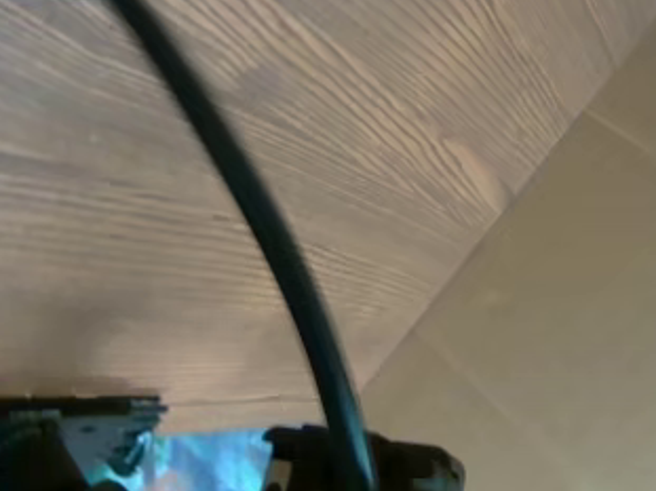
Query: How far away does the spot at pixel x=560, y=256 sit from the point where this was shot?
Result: about 89.5 centimeters
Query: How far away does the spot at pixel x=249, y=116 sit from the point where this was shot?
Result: about 53.1 centimeters
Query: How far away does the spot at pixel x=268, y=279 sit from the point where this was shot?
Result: about 67.7 centimeters
